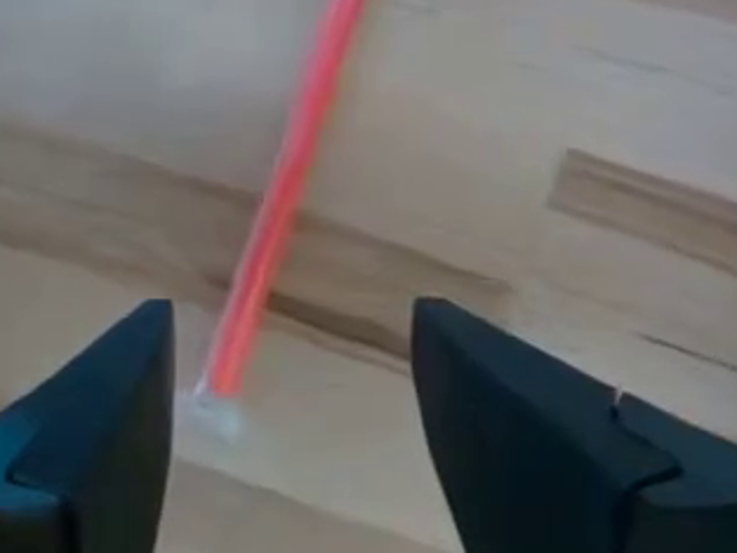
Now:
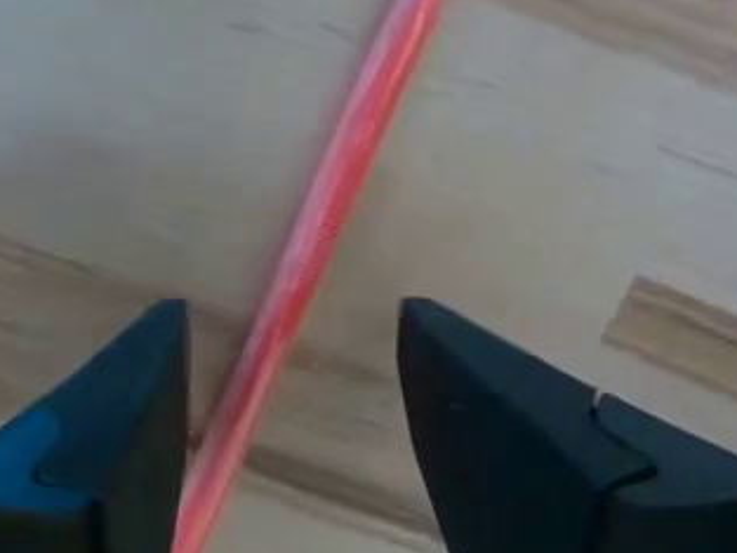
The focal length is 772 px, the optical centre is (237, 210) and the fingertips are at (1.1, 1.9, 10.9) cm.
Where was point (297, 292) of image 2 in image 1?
[292, 179]
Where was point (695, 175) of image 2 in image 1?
[606, 65]
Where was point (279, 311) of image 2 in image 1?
[279, 194]
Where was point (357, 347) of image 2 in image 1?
[346, 216]
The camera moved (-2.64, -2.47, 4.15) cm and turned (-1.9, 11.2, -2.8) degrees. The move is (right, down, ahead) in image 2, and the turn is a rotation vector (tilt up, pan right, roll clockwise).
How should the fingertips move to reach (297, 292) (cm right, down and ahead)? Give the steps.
Match in image 1: (292, 179)
Lens distortion: small
Corrected for the turn = (292, 179) rotated by (1.9, -11.2, 2.8) degrees = (143, 152)
Parallax in x = 143 - 297 = -154 px
Pixels from centre = 143 - 237 = -94 px
Depth = (focal length * move right - pixels from centre * move ahead) / parallax = (772 * (-2.64) - (-94) * 4.15) / (-154) = (-2038.08 - (-390.1)) / (-154) = -1647.98 / (-154) = 10.7 cm
Right of the camera = (x - centre x) * depth / focal length = (297 - 237) * 10.7 / 772 = 0.8 cm
Down from the camera = (y - centre y) * depth / focal length = (292 - 210) * 10.7 / 772 = 1.1 cm
Offset = (right, down, depth) - fingertips = (0.8, 1.1, 10.7) - (1.1, 1.9, 10.9) = (-0.3, -0.8, -0.2) cm
Would the fingertips close on that exact spot? yes
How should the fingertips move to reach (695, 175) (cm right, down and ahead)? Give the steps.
Match in image 1: (606, 65)
Lens distortion: small
Corrected for the turn = (606, 65) rotated by (1.9, -11.2, 2.8) degrees = (443, 63)
Parallax in x = 443 - 695 = -252 px
Pixels from centre = 443 - 237 = 206 px
Depth = (focal length * move right - pixels from centre * move ahead) / parallax = (772 * (-2.64) - 206 * 4.15) / (-252) = (-2038.08 - 854.9) / (-252) = -2892.98 / (-252) = 11.5 cm
Right of the camera = (x - centre x) * depth / focal length = (695 - 237) * 11.5 / 772 = 6.8 cm
Down from the camera = (y - centre y) * depth / focal length = (175 - 210) * 11.5 / 772 = -0.5 cm
Offset = (right, down, depth) - fingertips = (6.8, -0.5, 11.5) - (1.1, 1.9, 10.9) = (5.7, -2.4, 0.6) cm
Would the fingertips close on that exact spot? no
